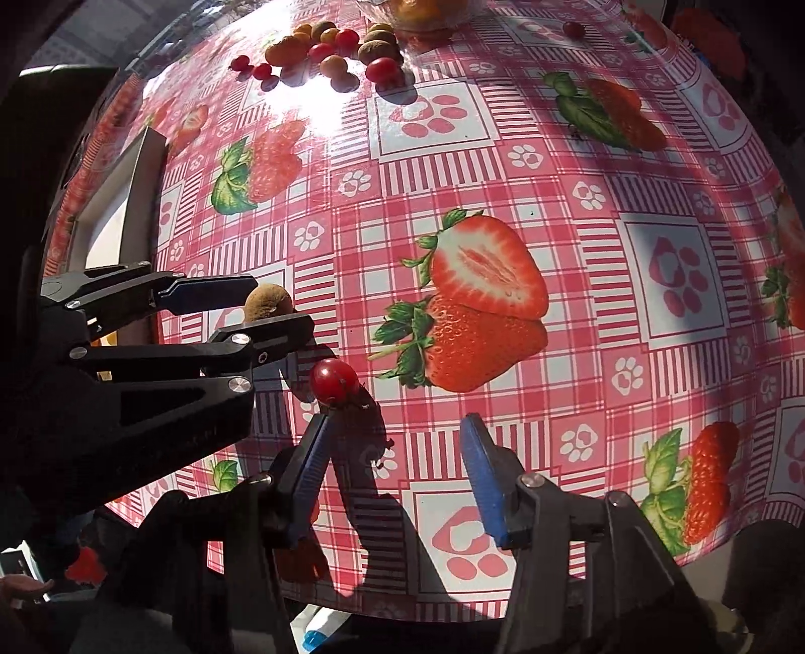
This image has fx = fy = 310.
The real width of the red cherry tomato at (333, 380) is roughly 1.9 centimetres.
